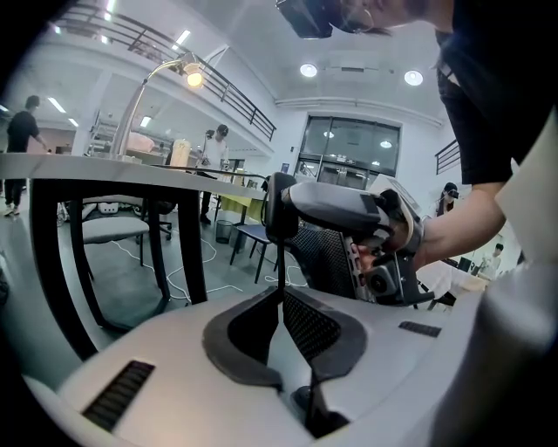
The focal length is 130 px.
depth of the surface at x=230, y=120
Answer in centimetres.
I'd estimate 270.3 centimetres.

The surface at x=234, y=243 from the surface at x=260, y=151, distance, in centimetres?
Looks like 391.4 centimetres.

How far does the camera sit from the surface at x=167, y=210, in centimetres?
About 118.0 centimetres from the camera.

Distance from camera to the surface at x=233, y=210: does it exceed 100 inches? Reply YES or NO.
NO.

